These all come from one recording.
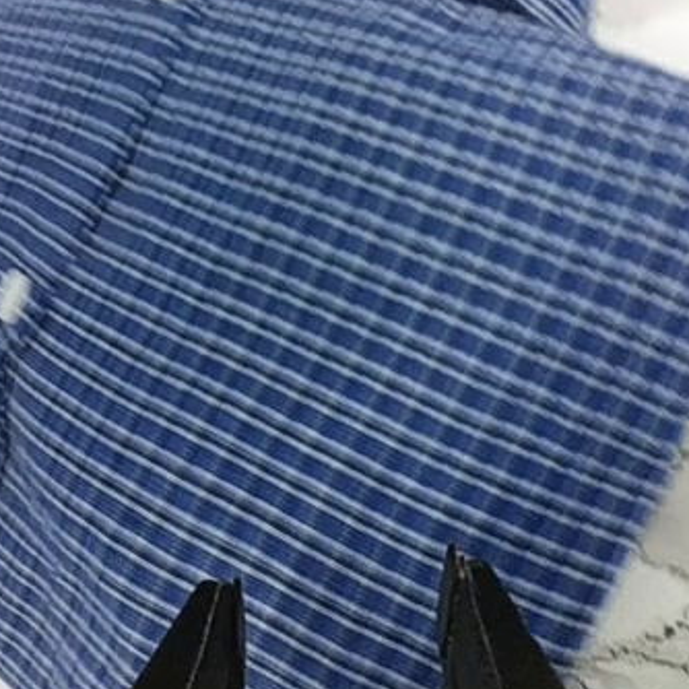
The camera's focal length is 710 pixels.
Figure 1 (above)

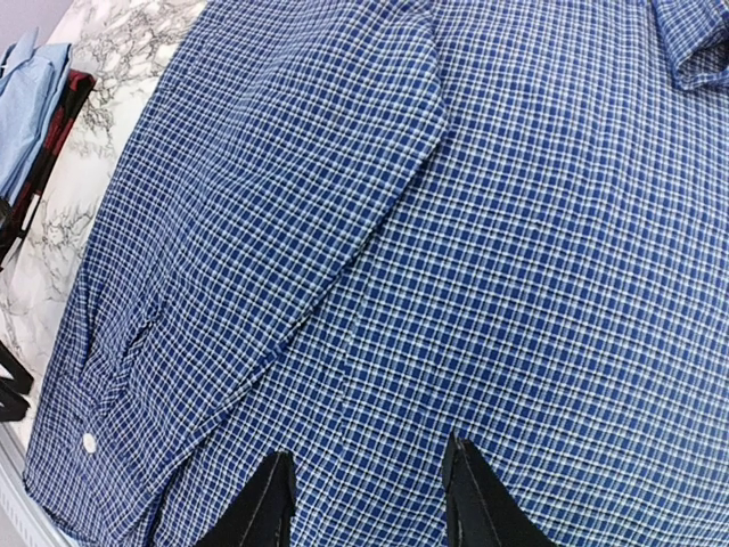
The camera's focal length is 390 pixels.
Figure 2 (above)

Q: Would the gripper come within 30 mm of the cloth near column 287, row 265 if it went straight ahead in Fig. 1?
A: Yes.
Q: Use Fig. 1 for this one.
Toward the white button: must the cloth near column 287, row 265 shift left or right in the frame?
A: Left.
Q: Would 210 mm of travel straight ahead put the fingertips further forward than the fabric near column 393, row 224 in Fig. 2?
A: Yes.
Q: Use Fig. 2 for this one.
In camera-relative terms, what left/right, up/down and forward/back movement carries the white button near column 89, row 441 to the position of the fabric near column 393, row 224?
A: Right by 182 mm / up by 127 mm / back by 14 mm.
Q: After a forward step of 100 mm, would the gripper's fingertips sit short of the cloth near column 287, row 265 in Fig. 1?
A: No.
